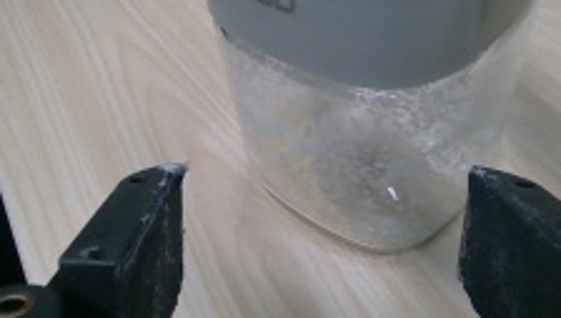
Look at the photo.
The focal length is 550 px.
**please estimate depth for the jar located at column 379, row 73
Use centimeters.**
11.3

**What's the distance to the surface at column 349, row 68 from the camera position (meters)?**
0.114

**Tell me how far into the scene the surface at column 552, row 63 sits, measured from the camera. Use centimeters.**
21.1

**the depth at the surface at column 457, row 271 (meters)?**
0.159

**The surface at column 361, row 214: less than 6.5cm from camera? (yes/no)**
No.

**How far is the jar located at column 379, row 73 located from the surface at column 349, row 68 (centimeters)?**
0.6

